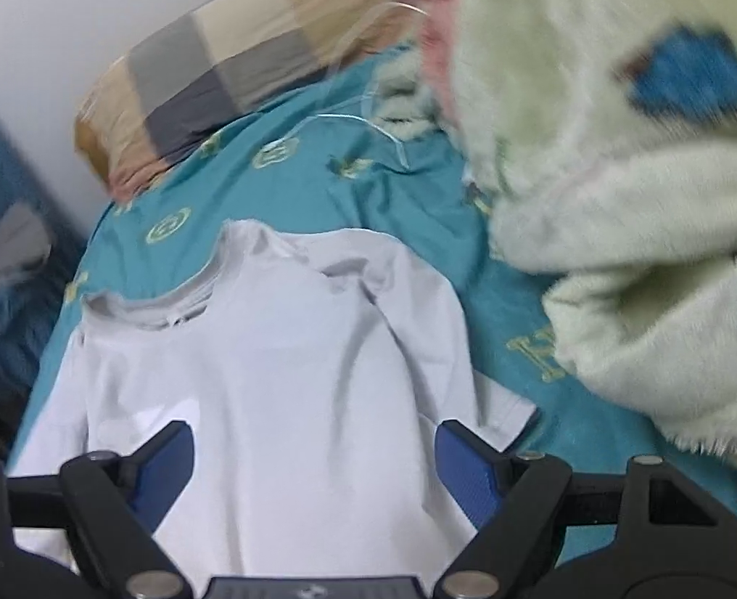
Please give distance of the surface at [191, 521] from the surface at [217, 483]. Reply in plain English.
0.030 meters
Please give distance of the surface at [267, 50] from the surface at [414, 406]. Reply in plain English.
0.807 meters
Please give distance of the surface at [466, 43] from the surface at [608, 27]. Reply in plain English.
0.137 meters
